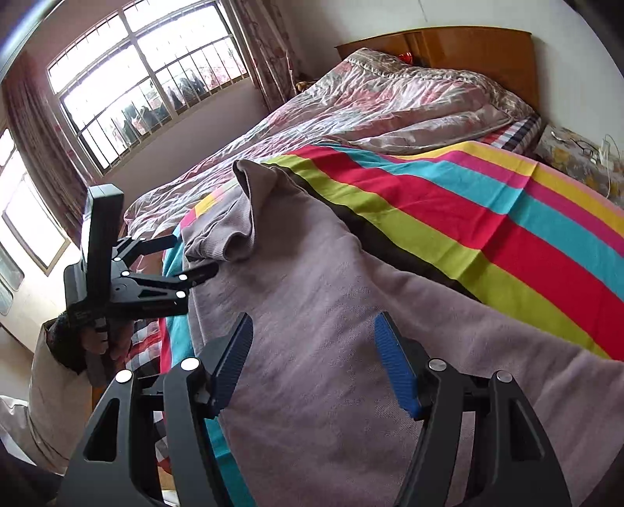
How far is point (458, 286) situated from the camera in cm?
17.3

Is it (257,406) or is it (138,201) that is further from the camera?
(138,201)

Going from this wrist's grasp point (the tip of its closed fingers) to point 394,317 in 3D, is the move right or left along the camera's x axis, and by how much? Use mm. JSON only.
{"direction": "right", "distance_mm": 60}

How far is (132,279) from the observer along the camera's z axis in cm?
17.3

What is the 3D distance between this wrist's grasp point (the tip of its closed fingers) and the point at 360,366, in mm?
59

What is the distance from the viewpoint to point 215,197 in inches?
16.86

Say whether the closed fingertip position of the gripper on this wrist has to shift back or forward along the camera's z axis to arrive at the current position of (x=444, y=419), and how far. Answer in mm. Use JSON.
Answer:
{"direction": "back", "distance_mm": 79}

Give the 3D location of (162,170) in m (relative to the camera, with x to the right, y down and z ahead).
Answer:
(-1.234, -0.716, 1.603)

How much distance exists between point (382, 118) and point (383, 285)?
30.55 inches

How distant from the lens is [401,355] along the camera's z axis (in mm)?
86

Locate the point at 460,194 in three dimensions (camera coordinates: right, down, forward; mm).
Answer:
(177, -77, 246)

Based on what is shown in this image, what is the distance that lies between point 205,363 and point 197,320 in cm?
18.3

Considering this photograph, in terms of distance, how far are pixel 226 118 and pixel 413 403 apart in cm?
216.9

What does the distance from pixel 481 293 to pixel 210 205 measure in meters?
0.420

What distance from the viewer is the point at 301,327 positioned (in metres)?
0.192

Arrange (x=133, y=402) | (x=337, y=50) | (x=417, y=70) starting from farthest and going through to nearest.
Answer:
(x=337, y=50)
(x=417, y=70)
(x=133, y=402)

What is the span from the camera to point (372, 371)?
6.01 inches

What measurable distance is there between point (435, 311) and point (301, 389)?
0.382 feet

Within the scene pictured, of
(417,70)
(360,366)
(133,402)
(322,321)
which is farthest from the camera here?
(417,70)

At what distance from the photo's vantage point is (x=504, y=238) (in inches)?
7.27

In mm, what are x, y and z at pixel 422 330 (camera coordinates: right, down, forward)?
(80, 53, 159)

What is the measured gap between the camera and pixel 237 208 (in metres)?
0.309

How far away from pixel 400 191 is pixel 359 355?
0.213 meters

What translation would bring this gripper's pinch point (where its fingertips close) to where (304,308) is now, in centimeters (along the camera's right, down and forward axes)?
(-0.8, 0.6, 7.3)

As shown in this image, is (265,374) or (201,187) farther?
(201,187)

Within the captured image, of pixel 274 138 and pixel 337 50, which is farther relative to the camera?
pixel 337 50

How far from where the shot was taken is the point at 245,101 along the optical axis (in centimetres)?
170.0
